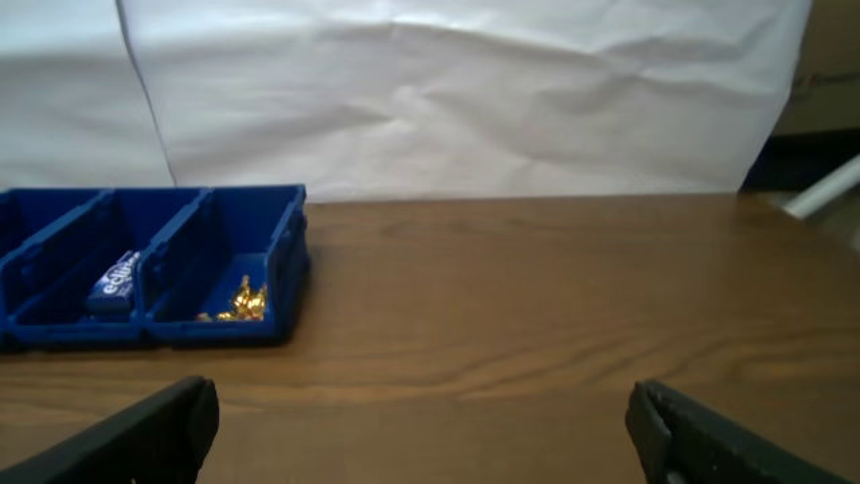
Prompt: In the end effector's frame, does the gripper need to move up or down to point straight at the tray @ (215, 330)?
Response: Down.

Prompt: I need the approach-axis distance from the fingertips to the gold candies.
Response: 244 millimeters.

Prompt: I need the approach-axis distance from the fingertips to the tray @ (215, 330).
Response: 191 millimeters.

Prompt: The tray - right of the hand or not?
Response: No.

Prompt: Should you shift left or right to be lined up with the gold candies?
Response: Left.

